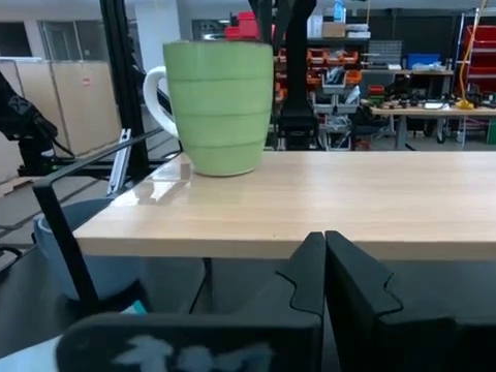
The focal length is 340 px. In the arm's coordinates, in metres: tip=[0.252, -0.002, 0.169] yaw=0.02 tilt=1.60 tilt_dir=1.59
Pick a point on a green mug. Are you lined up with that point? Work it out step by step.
Green mug: pixel (216, 72)
Where the gripper would land if it went straight down: (319, 345)
Gap right in the image ≈ -0.064 m
Gap up in the image ≈ 0.166 m
Image right, in the arm's axes = (cos(yaw), sin(yaw)) = (cos(0.02), sin(0.02)) = (1.000, 0.020)
Image up, in the arm's axes = (-sin(yaw), cos(yaw)) = (-0.020, 1.000)
Move = gap right × image right + gap up × image up = -0.064 × (1.000, 0.020) + 0.166 × (-0.020, 1.000) = (-0.067, 0.165) m
Target = tip + move = (0.252, -0.002) + (-0.067, 0.165) = (0.185, 0.163) m
Length of the move = √((-0.067)² + 0.165²) = 0.178 m
Lined up (within 0.02 m)? 0.178 ≥ 0.02, so no
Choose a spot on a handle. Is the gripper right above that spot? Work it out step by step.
Handle: pixel (156, 75)
Where the gripper would land if it went straight down: (319, 345)
Gap right in the image ≈ -0.131 m
Gap up in the image ≈ 0.226 m
Image right, in the arm's axes = (cos(yaw), sin(yaw)) = (cos(0.02), sin(0.02)) = (1.000, 0.020)
Image up, in the arm's axes = (-sin(yaw), cos(yaw)) = (-0.020, 1.000)
Move = gap right × image right + gap up × image up = -0.131 × (1.000, 0.020) + 0.226 × (-0.020, 1.000) = (-0.136, 0.223) m
Target = tip + move = (0.252, -0.002) + (-0.136, 0.223) = (0.116, 0.221) m
Length of the move = √((-0.136)² + 0.223²) = 0.261 m
Lined up (within 0.02 m)? 0.261 ≥ 0.02, so no
